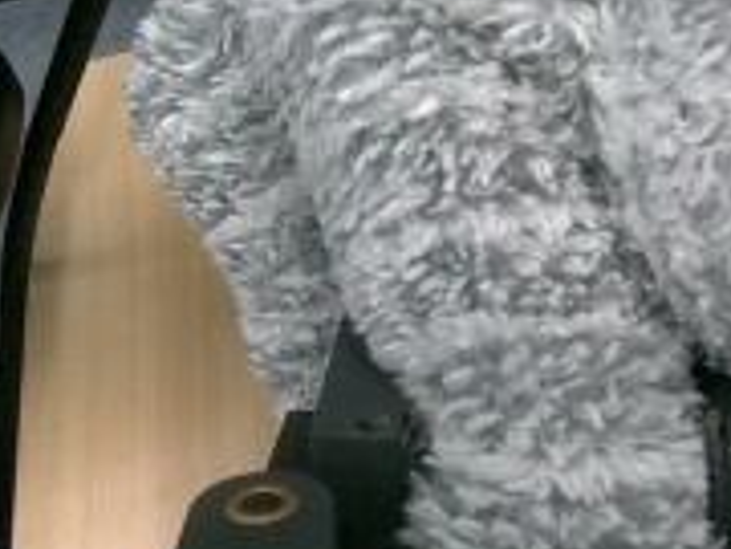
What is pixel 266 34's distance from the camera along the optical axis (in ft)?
0.302

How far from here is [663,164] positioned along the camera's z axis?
81mm

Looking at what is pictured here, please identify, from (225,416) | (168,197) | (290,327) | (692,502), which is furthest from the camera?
(168,197)

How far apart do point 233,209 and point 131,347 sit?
26.2cm

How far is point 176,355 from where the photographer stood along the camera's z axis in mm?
349

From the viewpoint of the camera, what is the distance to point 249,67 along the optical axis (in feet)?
0.326

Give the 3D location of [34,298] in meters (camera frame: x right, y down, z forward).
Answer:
(-0.136, 0.011, 0.380)

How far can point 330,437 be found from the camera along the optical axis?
0.079 metres

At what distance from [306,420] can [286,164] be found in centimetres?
3.1

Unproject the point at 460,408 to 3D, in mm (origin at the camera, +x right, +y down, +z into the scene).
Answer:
(9, 13, 81)

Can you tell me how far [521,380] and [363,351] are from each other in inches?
0.72

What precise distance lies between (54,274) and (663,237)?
341 mm

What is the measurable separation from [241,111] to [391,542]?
0.050m

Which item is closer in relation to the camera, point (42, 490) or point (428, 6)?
point (428, 6)

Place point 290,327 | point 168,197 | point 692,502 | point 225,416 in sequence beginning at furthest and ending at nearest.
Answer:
point 168,197 → point 225,416 → point 290,327 → point 692,502

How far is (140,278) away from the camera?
1.220ft

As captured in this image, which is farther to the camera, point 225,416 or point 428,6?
point 225,416

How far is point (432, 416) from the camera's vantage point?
8.2 cm

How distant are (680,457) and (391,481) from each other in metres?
0.026

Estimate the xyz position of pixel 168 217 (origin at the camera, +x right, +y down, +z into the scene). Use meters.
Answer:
(-0.082, -0.023, 0.384)

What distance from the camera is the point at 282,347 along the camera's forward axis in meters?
0.112

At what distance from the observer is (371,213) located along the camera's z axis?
86 millimetres

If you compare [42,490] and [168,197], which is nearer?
[42,490]
